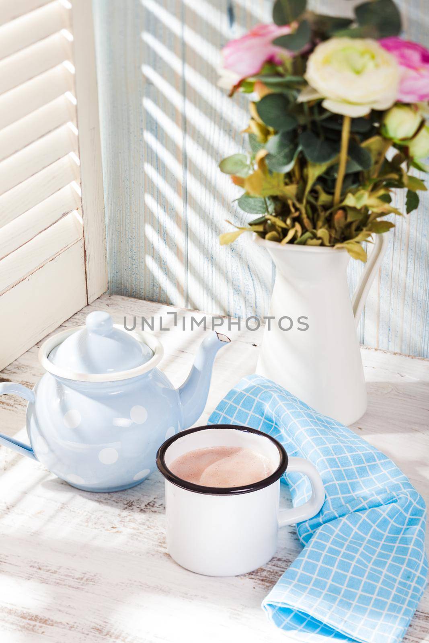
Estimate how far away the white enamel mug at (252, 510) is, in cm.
103.2
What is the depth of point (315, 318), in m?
1.189
